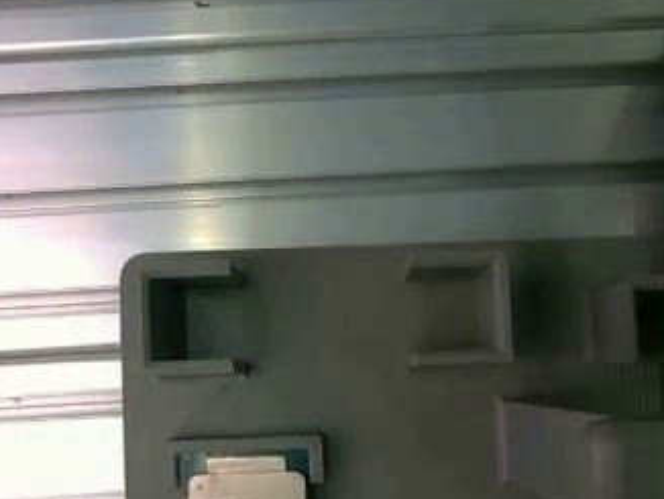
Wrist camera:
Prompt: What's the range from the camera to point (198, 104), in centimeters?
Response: 32.6 cm

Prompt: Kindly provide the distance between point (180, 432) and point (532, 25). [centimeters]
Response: 21.2 cm

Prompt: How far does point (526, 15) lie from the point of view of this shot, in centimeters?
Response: 32.9 cm

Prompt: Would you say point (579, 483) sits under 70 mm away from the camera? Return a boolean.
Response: false

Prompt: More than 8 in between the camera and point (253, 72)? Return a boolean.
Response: true

